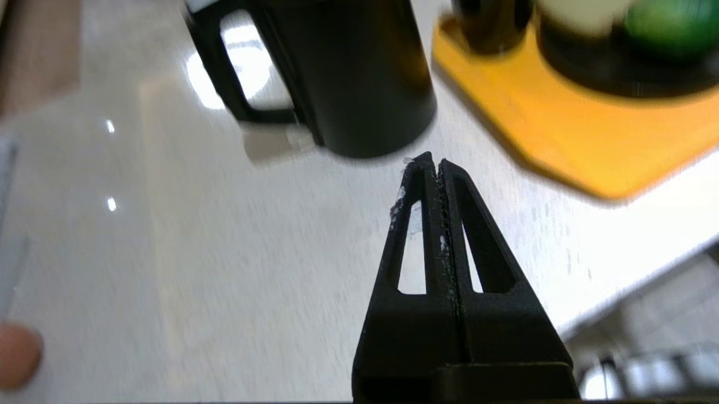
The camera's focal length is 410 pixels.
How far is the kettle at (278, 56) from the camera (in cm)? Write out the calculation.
Real span ≈ 18.9 cm
Edges: (199, 56), (425, 56)
Apparent span = 425 - 199 = 226 px
Distance from the camera = focal length · real span / apparent span = 410 · 18.9 / 226 = 34.3 cm
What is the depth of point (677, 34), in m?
0.375
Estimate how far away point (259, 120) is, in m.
0.383
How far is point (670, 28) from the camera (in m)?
0.377
